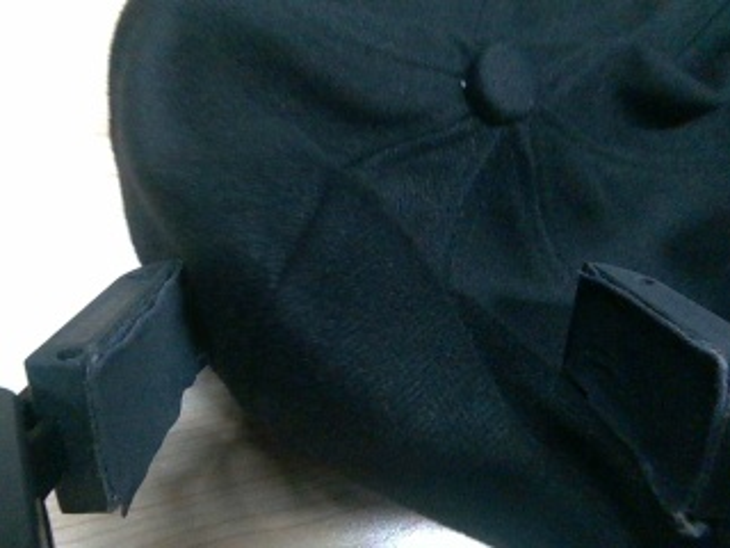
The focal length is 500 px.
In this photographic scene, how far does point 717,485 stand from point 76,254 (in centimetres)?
15.3

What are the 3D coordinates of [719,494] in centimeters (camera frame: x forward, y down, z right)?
(7.4, 3.2, 5.1)

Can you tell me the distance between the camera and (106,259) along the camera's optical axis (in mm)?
140

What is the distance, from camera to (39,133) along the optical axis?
14.4 centimetres

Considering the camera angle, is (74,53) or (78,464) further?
(74,53)

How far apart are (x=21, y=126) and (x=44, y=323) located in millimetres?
62

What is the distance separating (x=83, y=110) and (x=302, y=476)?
13.3 cm

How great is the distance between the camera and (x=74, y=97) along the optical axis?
15.1cm

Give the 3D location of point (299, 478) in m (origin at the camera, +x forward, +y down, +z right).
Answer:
(0.149, 0.062, -0.020)

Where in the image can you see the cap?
(445,229)

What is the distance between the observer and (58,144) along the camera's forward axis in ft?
0.477

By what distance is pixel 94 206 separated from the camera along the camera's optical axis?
0.144 m

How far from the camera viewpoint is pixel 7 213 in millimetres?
135

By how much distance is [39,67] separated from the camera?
0.494 feet

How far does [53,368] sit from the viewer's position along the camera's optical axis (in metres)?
0.063

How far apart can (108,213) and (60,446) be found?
9.6 cm
